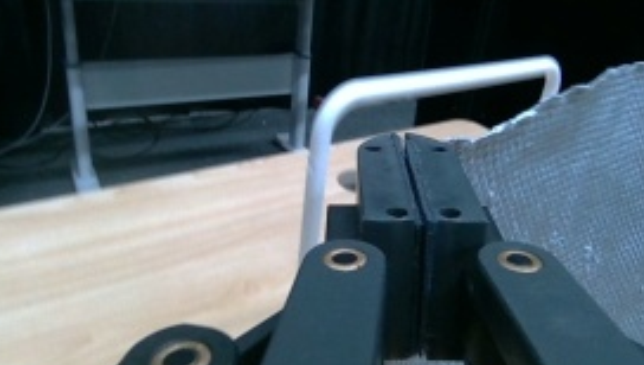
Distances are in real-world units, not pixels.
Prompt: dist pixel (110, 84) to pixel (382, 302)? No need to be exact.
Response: Just about 1.69 meters.

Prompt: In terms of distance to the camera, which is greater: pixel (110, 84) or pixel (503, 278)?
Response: Pixel (110, 84) is more distant.

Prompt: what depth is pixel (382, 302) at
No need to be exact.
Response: Estimated at 0.06 meters.

